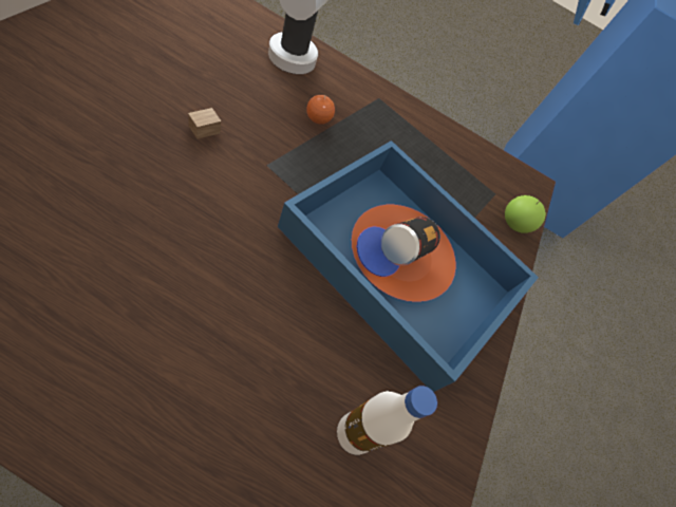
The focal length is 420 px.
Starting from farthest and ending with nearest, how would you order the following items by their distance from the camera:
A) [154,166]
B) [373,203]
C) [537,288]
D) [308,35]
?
[537,288] → [308,35] → [373,203] → [154,166]

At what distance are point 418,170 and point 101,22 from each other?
2.524ft

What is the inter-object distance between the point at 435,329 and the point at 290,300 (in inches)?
10.57

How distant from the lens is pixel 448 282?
2.643ft

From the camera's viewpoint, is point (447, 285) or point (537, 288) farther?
point (537, 288)

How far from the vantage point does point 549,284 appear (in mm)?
2221

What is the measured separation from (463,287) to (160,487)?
1.981 feet

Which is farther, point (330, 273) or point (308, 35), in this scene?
point (308, 35)

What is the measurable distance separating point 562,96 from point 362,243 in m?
1.849

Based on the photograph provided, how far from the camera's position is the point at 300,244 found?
29.75 inches

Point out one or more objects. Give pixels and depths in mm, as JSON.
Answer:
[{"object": "block", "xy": [204, 123], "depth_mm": 818}, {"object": "coaster", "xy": [374, 252], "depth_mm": 779}, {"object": "can", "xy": [410, 240], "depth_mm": 716}, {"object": "bottle", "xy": [385, 419], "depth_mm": 491}]

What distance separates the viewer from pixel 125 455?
53.9cm

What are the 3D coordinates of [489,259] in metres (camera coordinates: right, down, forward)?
(0.305, 0.012, 0.844)

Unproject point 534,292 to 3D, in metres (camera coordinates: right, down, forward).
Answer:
(1.018, 0.199, 2.165)

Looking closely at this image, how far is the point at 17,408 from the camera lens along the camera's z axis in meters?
0.533

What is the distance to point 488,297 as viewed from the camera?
0.834 m

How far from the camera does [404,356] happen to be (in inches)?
27.75

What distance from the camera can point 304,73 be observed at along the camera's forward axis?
1027 mm
